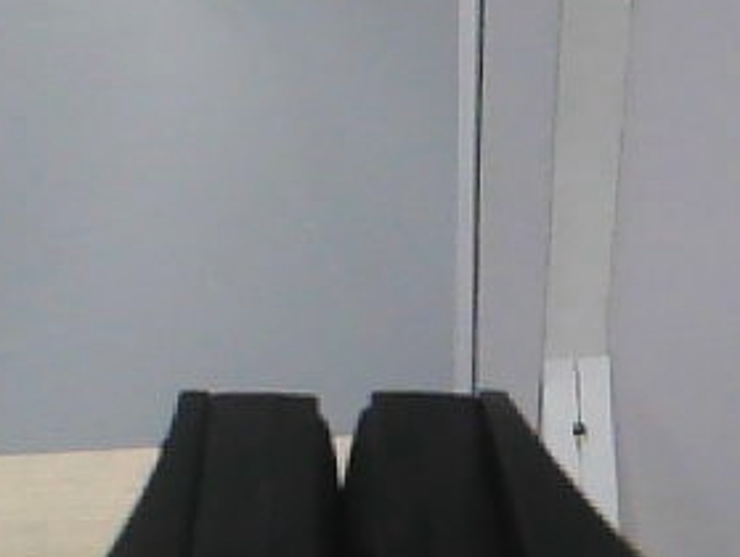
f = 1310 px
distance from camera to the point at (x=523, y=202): 0.6 m.
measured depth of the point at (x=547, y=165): 0.6 m.
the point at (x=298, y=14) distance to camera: 2.5 m.
